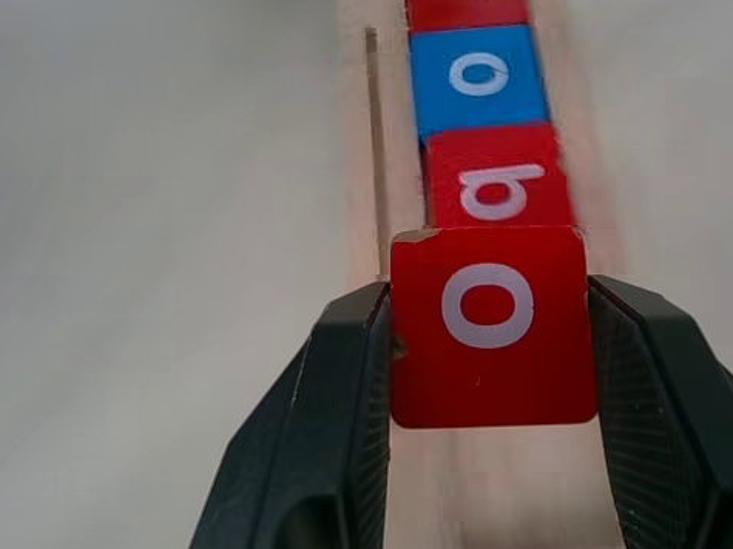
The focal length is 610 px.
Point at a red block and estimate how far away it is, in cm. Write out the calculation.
Pixel: (489, 299)
Edge pixels: (488, 226), (495, 424)
Size in the image = √((495 − 488)² + (424 − 226)²) = 198 px
Physical size ≈ 3.0 cm
Depth = focal length × physical size ÷ size in the image = 610 × 3.0 ÷ 198 = 9.2 cm
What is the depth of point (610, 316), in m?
0.087
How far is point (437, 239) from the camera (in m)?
0.099
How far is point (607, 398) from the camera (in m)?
0.088
